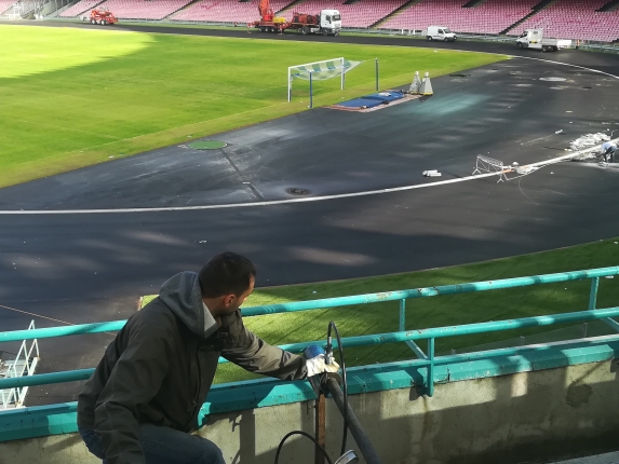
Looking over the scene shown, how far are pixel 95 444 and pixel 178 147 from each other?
21.3 meters

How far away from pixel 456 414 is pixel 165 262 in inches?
419

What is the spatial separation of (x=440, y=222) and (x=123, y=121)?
15193mm

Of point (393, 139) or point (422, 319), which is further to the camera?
point (393, 139)

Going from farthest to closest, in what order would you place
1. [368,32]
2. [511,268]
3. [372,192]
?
1. [368,32]
2. [372,192]
3. [511,268]

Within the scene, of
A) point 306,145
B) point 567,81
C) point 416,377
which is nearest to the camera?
point 416,377

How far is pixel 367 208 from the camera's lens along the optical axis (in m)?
18.9

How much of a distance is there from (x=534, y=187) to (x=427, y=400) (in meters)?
15.8

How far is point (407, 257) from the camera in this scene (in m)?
15.6

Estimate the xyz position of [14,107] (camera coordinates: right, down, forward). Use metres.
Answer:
(-11.73, -4.95, 31.23)

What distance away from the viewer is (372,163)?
23070 millimetres

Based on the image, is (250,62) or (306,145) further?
(250,62)

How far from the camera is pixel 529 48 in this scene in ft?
161

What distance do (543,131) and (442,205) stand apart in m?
9.43

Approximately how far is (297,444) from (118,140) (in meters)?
21.9

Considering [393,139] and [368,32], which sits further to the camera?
[368,32]

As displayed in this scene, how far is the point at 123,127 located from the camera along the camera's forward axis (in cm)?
2780

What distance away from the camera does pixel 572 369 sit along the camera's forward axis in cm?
599

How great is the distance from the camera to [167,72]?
1561 inches

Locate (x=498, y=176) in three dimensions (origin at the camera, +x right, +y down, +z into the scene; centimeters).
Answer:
(517, -151, 2162)

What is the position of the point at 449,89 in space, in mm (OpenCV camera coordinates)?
(6140, -6244, 34747)

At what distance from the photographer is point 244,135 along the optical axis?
26.7 metres

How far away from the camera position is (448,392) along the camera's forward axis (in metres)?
5.78
